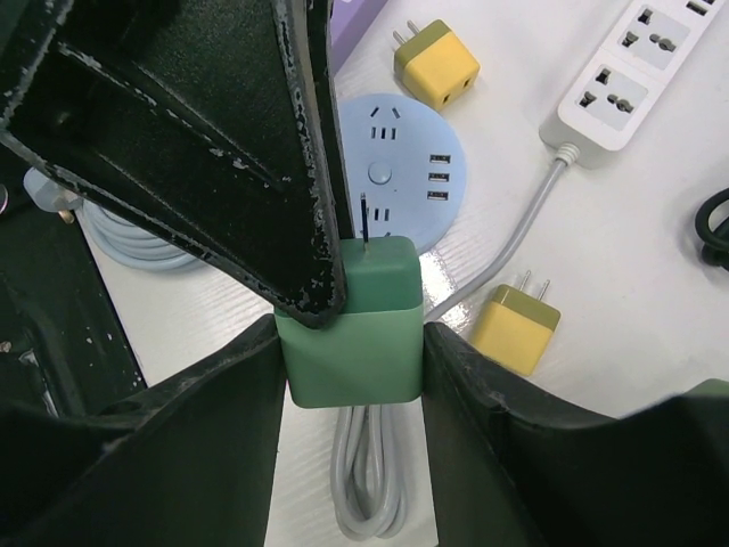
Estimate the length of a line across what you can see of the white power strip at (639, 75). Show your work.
Real size ≈ 4.8 cm
Endpoints: (599, 46), (662, 92)
Apparent size = √((662 - 599)² + (92 - 46)²) = 78 px
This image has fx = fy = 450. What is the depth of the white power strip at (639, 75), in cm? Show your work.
Distance = focal length × real size / apparent size = 450 × 4.8 / 78 = 27.7 cm
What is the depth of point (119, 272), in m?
0.314
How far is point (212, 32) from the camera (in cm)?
9.1
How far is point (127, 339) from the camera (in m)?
0.311
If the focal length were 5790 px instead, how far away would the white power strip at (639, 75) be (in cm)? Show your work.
Distance = focal length × real size / apparent size = 5790 × 4.8 / 78 = 356.3 cm
